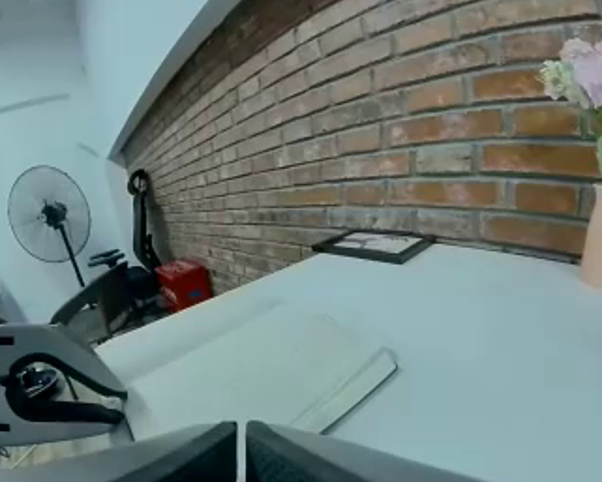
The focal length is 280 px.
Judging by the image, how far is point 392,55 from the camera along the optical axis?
53.2 cm

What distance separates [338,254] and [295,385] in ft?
1.256

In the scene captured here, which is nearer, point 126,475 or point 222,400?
point 126,475

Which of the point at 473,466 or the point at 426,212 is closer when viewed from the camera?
the point at 473,466

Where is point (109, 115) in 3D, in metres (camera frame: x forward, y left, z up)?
(1.749, 1.341, 0.979)

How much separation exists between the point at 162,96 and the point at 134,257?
174.5cm

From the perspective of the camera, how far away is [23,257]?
1.819 m

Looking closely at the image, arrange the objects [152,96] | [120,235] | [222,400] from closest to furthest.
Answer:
[222,400], [152,96], [120,235]

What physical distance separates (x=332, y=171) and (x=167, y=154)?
1.159 metres

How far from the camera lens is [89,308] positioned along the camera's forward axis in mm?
1103

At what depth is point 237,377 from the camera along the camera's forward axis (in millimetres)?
227

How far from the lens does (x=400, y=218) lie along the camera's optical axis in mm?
625

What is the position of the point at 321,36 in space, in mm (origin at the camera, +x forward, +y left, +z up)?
(627, -63, 483)

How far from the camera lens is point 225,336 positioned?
30.3cm

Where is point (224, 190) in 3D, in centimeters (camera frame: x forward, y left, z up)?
(114.1, 30.9, 21.3)

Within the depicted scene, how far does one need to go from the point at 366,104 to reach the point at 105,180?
2657 millimetres

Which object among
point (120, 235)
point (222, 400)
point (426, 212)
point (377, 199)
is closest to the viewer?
point (222, 400)

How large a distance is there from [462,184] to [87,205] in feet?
8.248

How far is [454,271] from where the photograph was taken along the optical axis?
16.92 inches

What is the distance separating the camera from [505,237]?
0.475 metres

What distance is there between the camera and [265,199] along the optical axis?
961 mm

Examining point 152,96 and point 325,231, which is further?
point 152,96

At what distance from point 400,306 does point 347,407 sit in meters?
0.181
